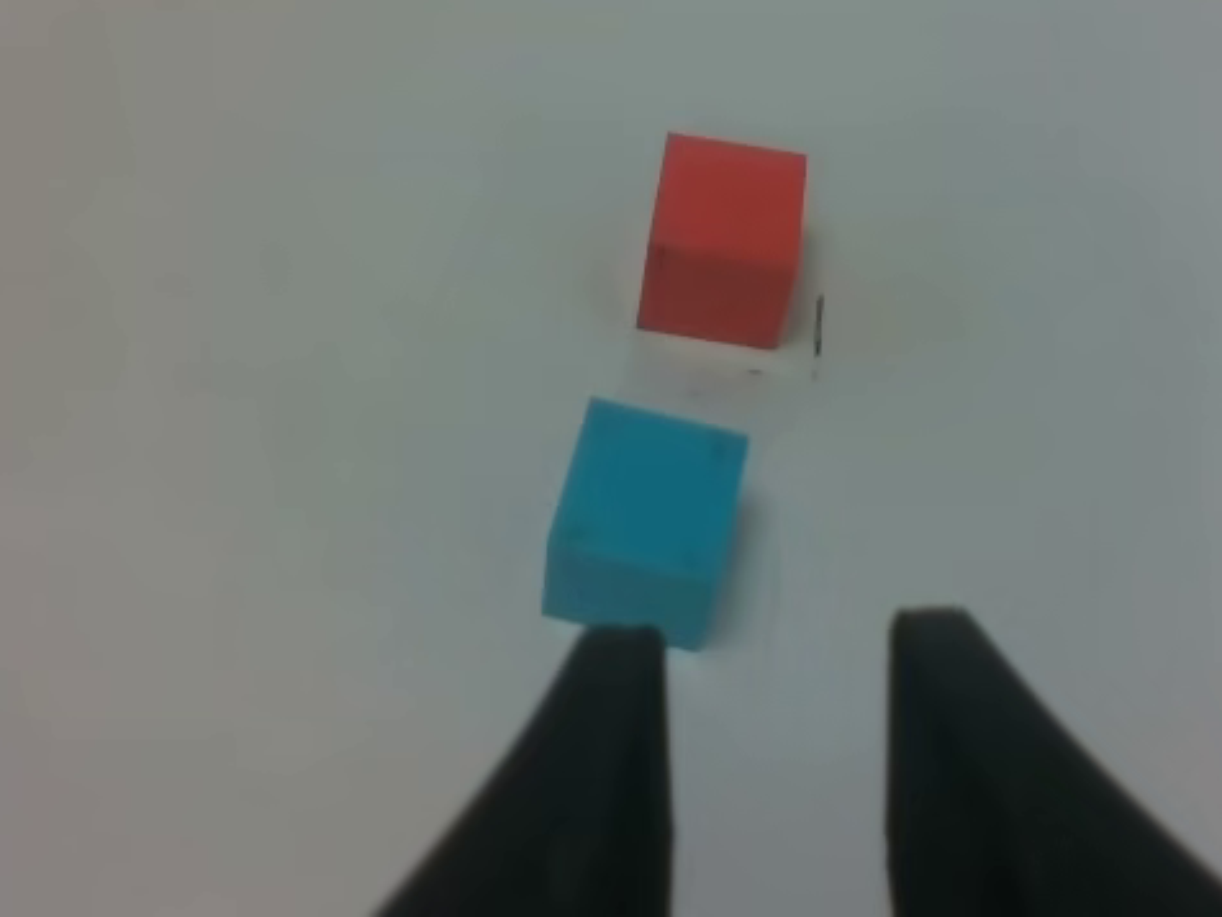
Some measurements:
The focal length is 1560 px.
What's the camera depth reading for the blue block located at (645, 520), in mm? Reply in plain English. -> The blue block located at (645, 520) has a depth from the camera of 358mm.
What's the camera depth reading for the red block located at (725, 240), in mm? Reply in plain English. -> The red block located at (725, 240) has a depth from the camera of 406mm.
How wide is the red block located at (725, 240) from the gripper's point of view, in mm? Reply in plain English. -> Side to side, the width of the red block located at (725, 240) is about 39mm.
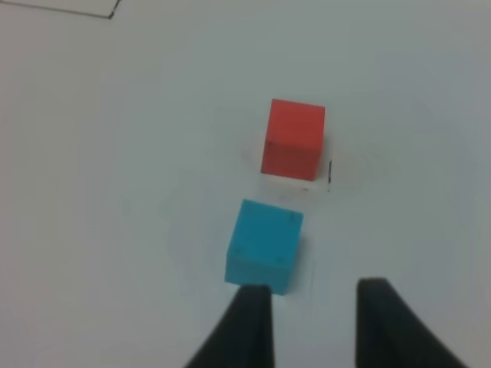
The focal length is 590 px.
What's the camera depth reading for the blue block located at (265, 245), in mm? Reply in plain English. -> The blue block located at (265, 245) has a depth from the camera of 359mm.
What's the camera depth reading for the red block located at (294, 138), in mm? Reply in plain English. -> The red block located at (294, 138) has a depth from the camera of 407mm.
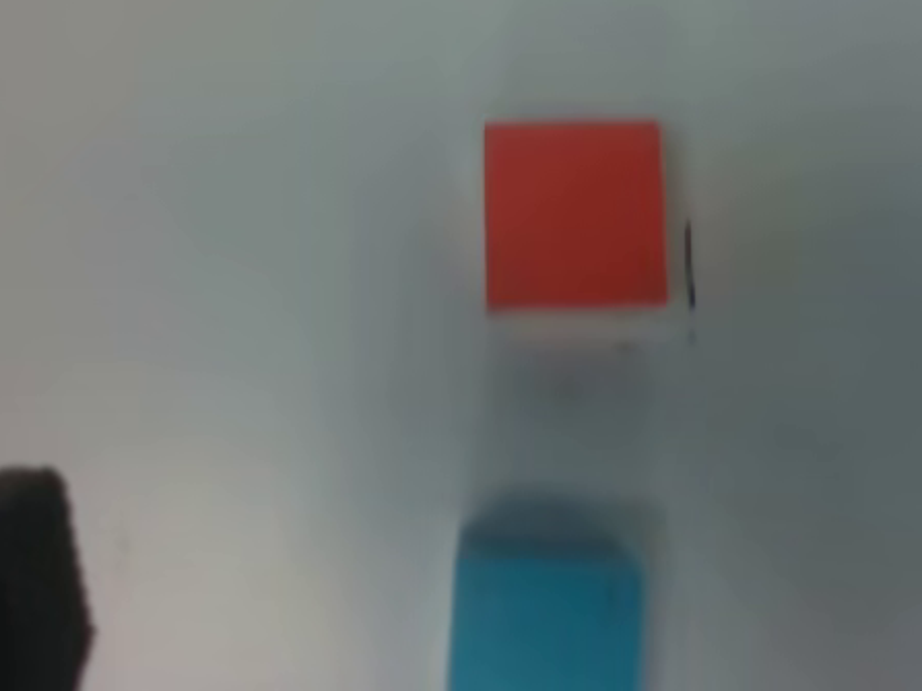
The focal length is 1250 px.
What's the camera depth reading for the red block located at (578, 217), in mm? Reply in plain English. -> The red block located at (578, 217) has a depth from the camera of 272mm.
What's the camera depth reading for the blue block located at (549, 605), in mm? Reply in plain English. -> The blue block located at (549, 605) has a depth from the camera of 262mm.
